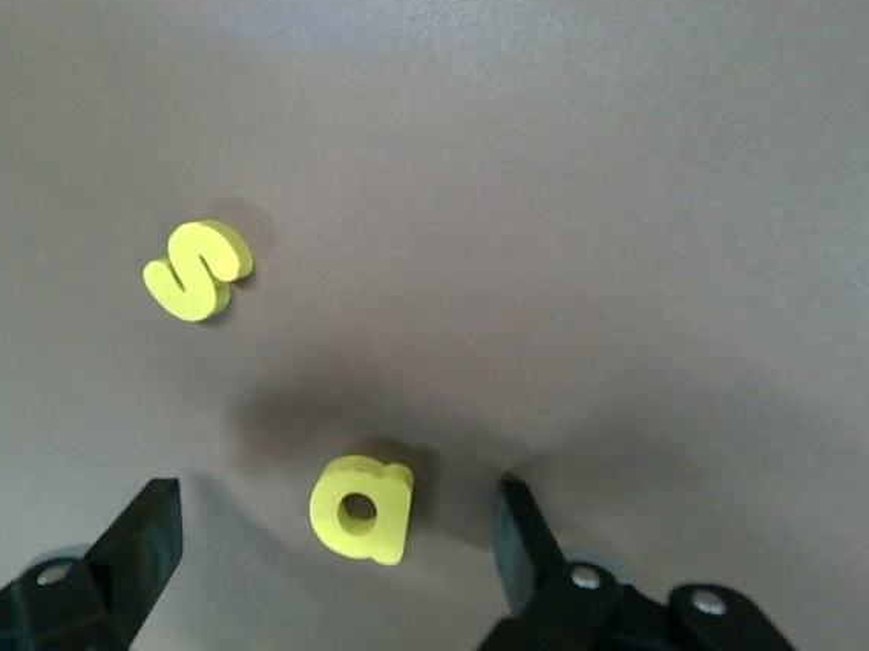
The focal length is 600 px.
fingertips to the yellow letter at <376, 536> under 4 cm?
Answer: Yep.
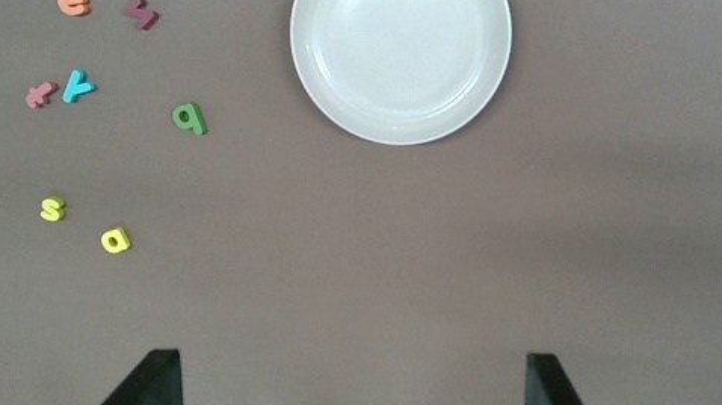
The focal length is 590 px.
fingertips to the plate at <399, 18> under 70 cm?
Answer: Yep.
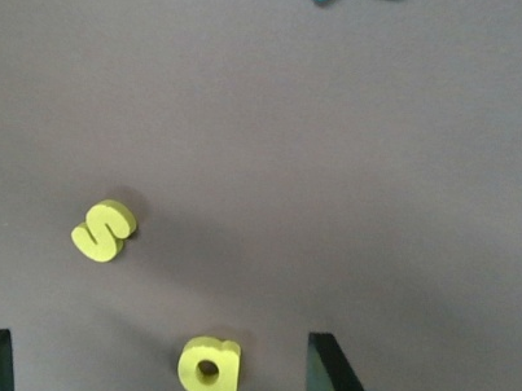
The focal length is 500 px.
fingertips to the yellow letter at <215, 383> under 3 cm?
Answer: Nope.
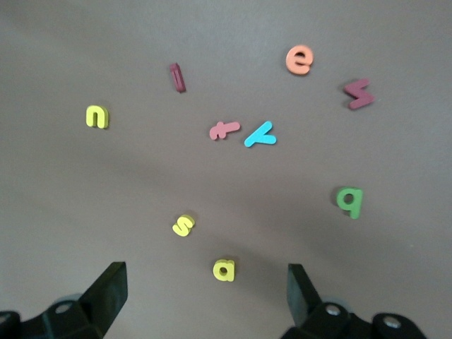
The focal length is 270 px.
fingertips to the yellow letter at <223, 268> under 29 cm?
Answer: Yep.
